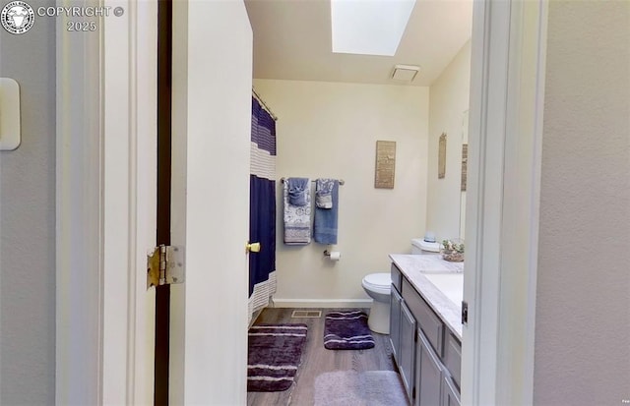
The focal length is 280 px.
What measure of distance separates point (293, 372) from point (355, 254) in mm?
1365

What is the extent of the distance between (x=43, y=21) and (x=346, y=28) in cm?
232

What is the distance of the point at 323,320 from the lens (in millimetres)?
2680

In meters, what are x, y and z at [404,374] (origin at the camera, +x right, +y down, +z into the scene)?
(0.52, 1.00, 1.64)

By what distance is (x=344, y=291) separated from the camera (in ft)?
9.78

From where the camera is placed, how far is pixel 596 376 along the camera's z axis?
57cm

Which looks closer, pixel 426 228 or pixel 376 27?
pixel 376 27

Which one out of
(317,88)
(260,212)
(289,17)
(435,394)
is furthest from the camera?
(317,88)

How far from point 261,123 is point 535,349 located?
2.22 meters

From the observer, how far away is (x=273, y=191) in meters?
2.66

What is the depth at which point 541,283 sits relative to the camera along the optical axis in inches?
21.6

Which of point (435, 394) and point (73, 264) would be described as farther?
point (435, 394)

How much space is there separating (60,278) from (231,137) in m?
0.67

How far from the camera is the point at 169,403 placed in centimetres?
68

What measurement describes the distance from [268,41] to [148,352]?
2234 millimetres

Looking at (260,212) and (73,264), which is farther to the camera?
(260,212)

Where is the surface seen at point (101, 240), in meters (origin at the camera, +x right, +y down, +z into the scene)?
(-0.37, 0.07, 0.49)

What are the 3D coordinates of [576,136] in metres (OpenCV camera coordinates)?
(0.51, -0.13, 0.55)

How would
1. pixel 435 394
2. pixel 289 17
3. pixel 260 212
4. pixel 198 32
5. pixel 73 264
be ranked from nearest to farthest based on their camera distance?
1. pixel 73 264
2. pixel 198 32
3. pixel 435 394
4. pixel 289 17
5. pixel 260 212

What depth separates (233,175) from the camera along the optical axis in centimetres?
105

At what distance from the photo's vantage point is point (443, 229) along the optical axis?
2457 mm

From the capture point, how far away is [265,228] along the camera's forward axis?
8.05 ft

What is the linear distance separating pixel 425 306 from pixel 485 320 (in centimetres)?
73
